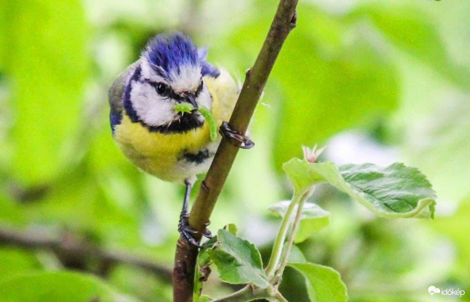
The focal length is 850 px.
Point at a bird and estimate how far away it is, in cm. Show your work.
Pixel: (167, 125)
Opposite edges: (165, 34), (191, 244)
Apparent size = √((191 - 165)² + (244 - 34)²) = 212 px
Actual size ≈ 8.4 cm
Distance = focal length · actual size / apparent size = 850 · 8.4 / 212 = 33.7 cm
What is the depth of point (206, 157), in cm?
33.3
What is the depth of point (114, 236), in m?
0.412
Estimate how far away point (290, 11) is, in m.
0.207
